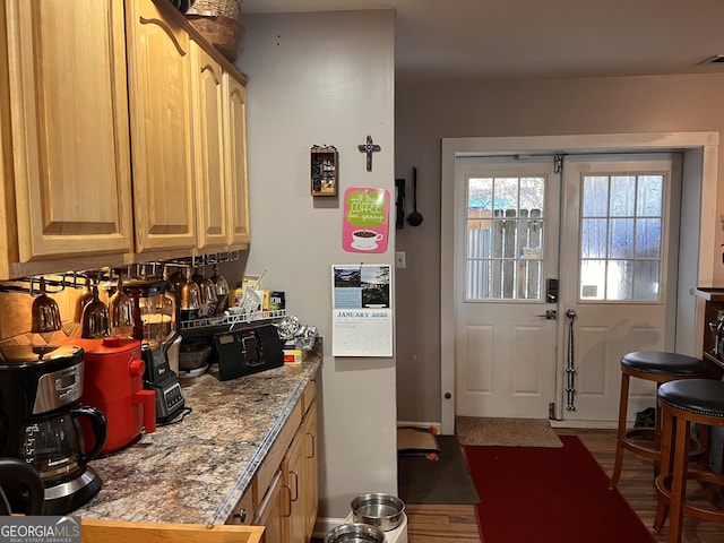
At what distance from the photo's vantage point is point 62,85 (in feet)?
3.75

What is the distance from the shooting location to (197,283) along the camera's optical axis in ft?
7.16

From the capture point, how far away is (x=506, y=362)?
3.99m

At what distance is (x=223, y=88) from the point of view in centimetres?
214

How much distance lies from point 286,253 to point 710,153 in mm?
2854

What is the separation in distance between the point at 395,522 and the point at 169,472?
132cm

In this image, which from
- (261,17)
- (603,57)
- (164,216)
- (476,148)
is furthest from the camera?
(476,148)

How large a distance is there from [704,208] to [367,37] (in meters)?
2.52

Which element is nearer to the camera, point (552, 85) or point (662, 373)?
point (662, 373)

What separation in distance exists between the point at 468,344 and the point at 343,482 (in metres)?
1.74

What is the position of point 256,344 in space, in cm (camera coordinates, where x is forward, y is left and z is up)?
(225, 45, -31)

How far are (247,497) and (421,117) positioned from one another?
2.89m

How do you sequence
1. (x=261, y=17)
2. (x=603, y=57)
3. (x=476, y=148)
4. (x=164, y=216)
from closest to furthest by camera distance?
(x=164, y=216), (x=261, y=17), (x=603, y=57), (x=476, y=148)

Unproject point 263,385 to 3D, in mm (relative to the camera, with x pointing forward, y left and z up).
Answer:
(2064, 384, -441)

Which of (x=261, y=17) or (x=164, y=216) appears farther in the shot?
(x=261, y=17)

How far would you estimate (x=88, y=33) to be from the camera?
4.09 feet

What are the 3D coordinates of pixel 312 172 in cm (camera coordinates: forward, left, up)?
(245, 23, 46)

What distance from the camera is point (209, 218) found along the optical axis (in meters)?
2.00

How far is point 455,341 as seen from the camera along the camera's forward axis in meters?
3.99

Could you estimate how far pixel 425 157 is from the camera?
12.1 feet

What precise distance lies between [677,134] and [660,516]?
7.68 feet

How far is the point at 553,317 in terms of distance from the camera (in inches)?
154

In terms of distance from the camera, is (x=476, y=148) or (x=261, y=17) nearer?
(x=261, y=17)
